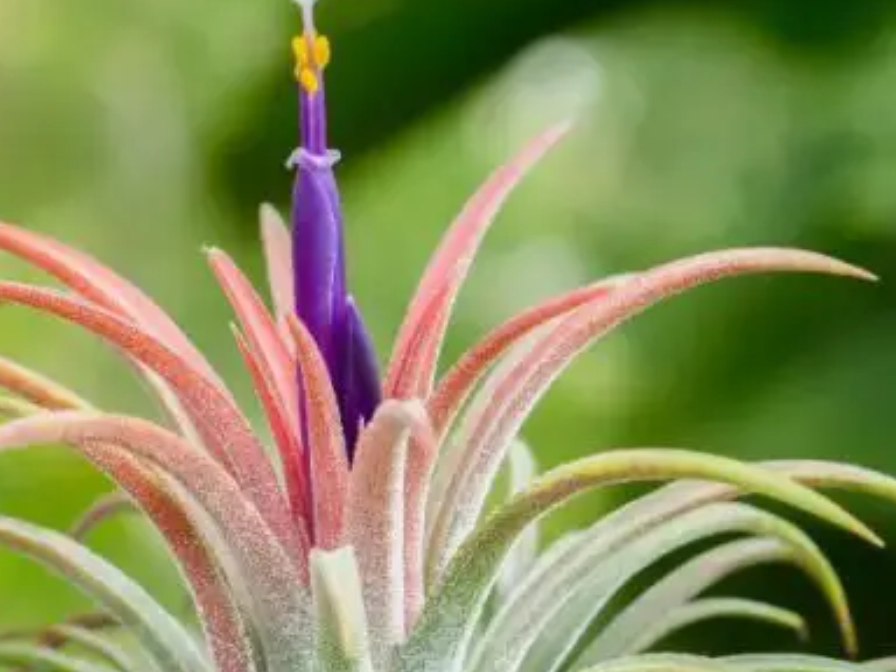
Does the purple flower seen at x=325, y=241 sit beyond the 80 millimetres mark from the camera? yes
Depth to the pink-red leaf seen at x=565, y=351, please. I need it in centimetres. approx. 19.0 centimetres
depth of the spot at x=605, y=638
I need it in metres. approx. 0.210 metres
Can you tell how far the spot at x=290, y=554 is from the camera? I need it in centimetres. approx. 19.2 centimetres
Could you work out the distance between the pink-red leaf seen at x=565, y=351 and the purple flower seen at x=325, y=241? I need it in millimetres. approx. 19 millimetres
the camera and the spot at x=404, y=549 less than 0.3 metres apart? yes
